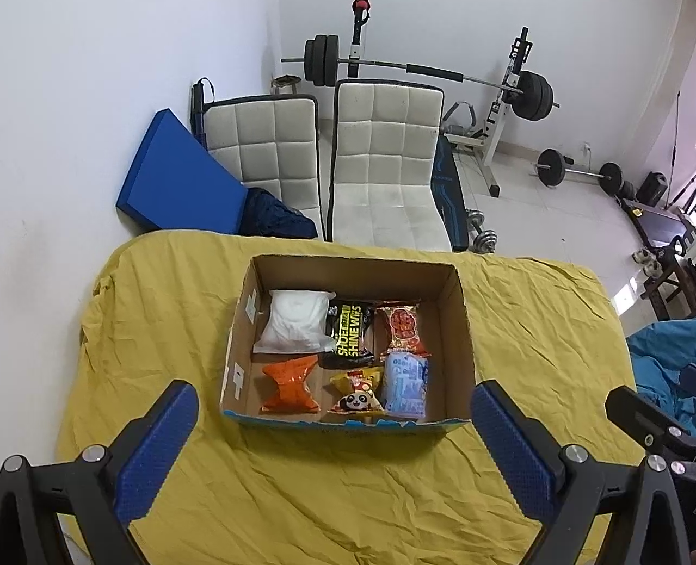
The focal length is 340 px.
Give the depth of point (285,360) relative to the camera. No need to be exact.
It's 20 inches away.

Find a black packet. Give the pixel, then the depth in inches. It may not be in the frame, in which case answer can't see it.
(350,335), 21 inches

Tell me the distance from the viewpoint to the yellow panda packet. No need to be exact. It may not be in the frame, in which case answer can't see it.
Roughly 18 inches from the viewpoint.

Does the photo show an orange packet? Yes or no?
Yes

Point (519,237) vs the blue mat located at (178,182), which is nearer the lens? It may not be in the frame, in which case answer can't see it.
Closer: the blue mat located at (178,182)

